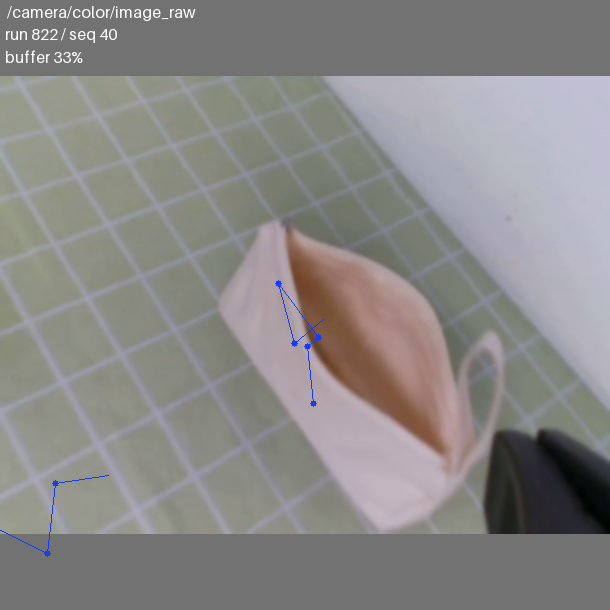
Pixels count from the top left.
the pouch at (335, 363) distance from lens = 44.3 cm
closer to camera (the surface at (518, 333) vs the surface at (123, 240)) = the surface at (123, 240)
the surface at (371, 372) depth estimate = 43.1 cm
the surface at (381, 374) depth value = 42.4 cm
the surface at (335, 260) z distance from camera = 37.7 cm
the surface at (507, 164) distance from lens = 47.8 cm
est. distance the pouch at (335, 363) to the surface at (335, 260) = 9.8 cm
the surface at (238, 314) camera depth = 40.0 cm
